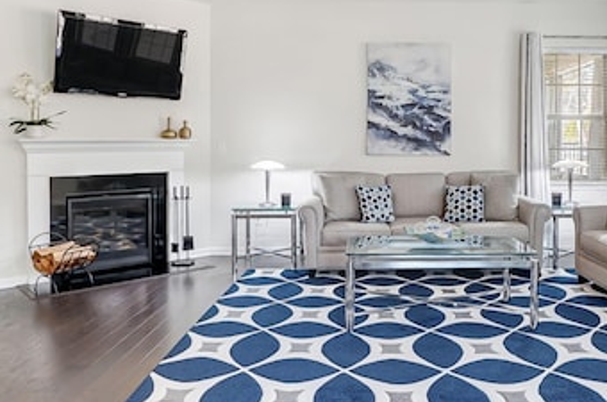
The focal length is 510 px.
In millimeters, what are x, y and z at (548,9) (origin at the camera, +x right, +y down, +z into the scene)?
(2790, -2161, 5311)

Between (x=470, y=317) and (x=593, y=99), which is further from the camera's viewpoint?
(x=593, y=99)

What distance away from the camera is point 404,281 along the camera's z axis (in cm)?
456

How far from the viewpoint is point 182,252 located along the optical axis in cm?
570

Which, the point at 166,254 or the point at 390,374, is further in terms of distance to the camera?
the point at 166,254

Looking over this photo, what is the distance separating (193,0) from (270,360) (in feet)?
13.3

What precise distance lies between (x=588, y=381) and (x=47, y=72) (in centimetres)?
491

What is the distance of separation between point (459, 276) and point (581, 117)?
8.17 ft

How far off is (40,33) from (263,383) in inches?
152

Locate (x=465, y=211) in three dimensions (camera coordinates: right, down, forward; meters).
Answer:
(1.60, 0.10, 4.92)

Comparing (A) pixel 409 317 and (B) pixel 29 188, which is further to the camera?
(B) pixel 29 188

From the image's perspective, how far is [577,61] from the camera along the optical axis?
212 inches

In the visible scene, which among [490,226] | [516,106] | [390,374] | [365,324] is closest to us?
[390,374]

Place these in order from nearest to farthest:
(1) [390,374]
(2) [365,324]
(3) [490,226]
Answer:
(1) [390,374] → (2) [365,324] → (3) [490,226]

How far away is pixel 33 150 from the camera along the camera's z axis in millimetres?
4808

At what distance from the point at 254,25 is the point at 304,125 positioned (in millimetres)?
1243

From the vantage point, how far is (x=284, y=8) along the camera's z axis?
18.4 ft

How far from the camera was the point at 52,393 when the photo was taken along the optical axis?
9.28 feet

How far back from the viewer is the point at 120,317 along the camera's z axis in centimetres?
400

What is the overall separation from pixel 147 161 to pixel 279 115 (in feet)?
4.78

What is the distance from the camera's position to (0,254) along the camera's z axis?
4.85 meters

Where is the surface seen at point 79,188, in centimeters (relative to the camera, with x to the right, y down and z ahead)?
(-201, -15, 502)

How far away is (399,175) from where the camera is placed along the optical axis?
5307 mm
